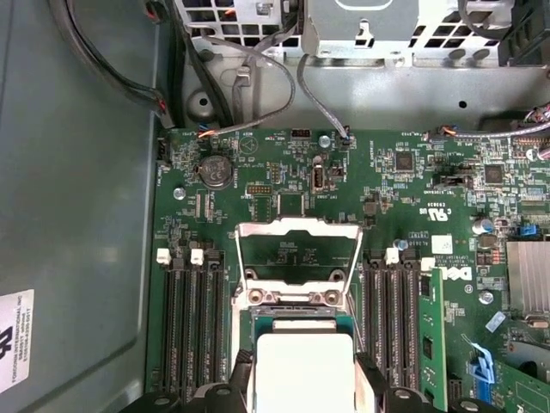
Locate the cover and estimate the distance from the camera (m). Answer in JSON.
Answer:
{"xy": [296, 227], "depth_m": 0.163}

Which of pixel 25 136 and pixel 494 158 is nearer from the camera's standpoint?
pixel 25 136

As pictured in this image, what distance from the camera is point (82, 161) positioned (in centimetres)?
14.6

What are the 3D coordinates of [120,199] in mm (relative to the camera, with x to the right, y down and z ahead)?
(-83, -6, 182)

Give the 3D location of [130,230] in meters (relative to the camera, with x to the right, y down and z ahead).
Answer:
(-0.084, 0.011, 0.194)

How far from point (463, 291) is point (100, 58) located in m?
0.236

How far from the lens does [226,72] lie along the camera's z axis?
250mm

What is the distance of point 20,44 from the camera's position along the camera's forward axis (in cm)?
11.1

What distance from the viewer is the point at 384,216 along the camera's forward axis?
0.219m

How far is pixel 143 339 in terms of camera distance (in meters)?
0.209

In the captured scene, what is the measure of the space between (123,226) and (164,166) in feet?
0.183

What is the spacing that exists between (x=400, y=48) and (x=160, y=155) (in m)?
0.152

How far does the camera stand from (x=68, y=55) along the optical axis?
13.5 cm

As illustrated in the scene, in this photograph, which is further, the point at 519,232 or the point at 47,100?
the point at 519,232

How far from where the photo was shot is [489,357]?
19.3cm

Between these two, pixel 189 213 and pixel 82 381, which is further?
pixel 189 213

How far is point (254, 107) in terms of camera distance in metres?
0.246

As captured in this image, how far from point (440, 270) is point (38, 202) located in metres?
0.189
